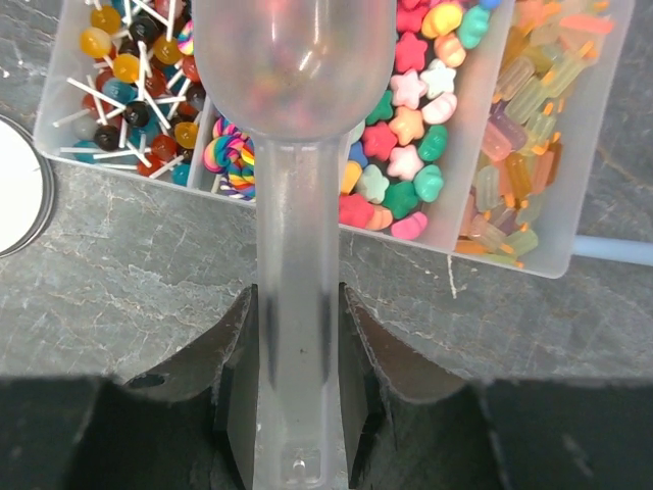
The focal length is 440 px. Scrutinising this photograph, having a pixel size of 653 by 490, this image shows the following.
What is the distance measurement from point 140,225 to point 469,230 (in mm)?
202

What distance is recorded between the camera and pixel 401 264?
0.979 feet

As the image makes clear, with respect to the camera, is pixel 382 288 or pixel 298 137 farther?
pixel 382 288

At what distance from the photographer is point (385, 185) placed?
27.3 cm

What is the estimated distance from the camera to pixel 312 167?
0.128 metres

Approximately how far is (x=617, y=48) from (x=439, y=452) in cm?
29.3

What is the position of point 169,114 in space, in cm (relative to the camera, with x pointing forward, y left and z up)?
(24.1, 8.7, 7.2)

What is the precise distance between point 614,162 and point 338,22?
30.0cm

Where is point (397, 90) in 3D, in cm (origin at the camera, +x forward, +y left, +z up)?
(27.0, -4.3, 9.4)

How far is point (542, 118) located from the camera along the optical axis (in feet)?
0.922

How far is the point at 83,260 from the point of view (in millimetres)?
253

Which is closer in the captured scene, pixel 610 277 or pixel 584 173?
pixel 584 173

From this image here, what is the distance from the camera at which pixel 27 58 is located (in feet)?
0.781

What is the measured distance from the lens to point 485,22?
25.8 cm

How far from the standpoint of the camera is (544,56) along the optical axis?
0.271 meters

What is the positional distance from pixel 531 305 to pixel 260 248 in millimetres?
256

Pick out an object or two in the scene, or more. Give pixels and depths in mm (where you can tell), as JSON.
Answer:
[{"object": "candies", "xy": [401, 123], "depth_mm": 272}, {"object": "clear plastic scoop", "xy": [296, 235]}]

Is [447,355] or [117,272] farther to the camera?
[447,355]
